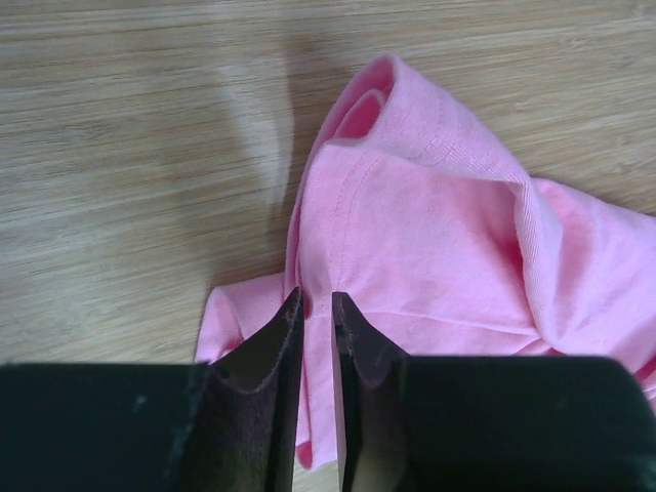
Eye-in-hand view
The pink cloth at column 441, row 236 lies at roughly 0.175 m from the camera.
Comparing the surface at column 309, row 325 and the surface at column 431, row 96, the smaller distance from the camera belongs to the surface at column 431, row 96.
The depth of the surface at column 524, row 28 is 0.163 m.
Seen from the camera, the surface at column 197, row 87 lies at a depth of 0.127 m.
From where the picture was taken, the surface at column 275, row 368 is about 0.077 m away.
